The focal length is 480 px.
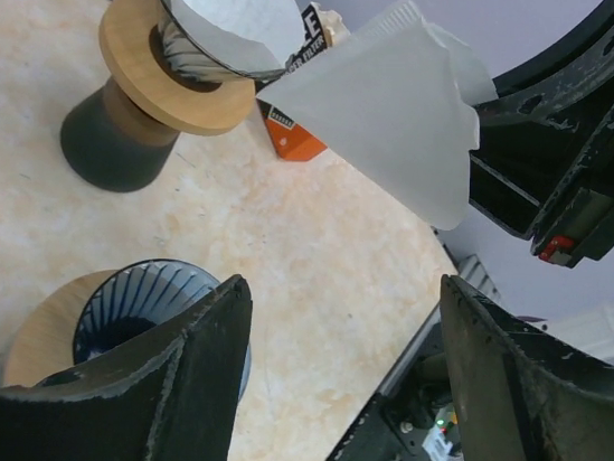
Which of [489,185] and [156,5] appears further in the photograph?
[156,5]

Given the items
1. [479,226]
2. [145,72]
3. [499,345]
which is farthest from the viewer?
[479,226]

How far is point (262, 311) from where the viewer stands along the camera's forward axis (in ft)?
1.650

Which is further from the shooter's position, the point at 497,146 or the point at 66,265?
the point at 66,265

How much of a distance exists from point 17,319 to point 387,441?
0.388 metres

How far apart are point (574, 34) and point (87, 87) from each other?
43.4cm

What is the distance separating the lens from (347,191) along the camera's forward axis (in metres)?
0.680

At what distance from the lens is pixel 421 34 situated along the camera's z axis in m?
0.150

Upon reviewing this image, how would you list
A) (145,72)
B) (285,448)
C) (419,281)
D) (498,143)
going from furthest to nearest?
1. (419,281)
2. (285,448)
3. (145,72)
4. (498,143)

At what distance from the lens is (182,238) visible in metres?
0.473

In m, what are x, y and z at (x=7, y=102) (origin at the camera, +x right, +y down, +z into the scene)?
(-0.246, -0.106, 0.414)

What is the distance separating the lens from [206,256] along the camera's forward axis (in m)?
0.484

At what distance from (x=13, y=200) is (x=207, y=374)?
1.161 ft

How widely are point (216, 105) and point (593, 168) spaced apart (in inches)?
10.81

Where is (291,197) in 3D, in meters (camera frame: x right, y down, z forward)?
(-0.018, -0.041, 0.599)

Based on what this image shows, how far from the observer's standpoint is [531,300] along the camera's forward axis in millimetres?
833

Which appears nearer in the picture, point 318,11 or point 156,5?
point 156,5

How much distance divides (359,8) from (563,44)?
715 millimetres

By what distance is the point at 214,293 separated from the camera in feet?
0.413

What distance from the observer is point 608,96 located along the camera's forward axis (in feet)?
0.462

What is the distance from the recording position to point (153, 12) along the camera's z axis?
35.7cm

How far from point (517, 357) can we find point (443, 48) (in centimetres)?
10.8

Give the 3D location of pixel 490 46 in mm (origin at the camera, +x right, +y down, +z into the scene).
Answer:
(283, -284, 718)
